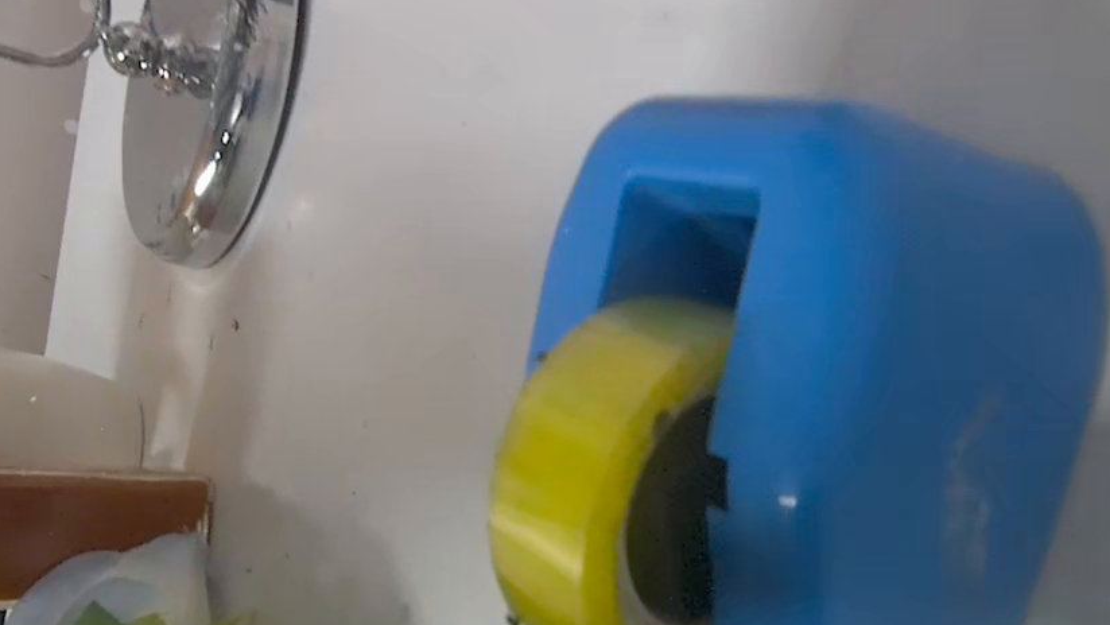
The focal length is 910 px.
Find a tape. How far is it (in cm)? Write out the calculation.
Location: (610, 478)
Opposite edges: (492, 503), (703, 513)
Size in pixels = √((703 − 492)² + (513 − 503)²) = 211 px
True size ≈ 2.4 cm
Distance from the camera = focal length × true size / size in pixels = 910 × 2.4 / 211 = 10.4 cm
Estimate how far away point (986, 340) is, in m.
0.102
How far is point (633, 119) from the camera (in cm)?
11.7
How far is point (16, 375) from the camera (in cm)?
38.0
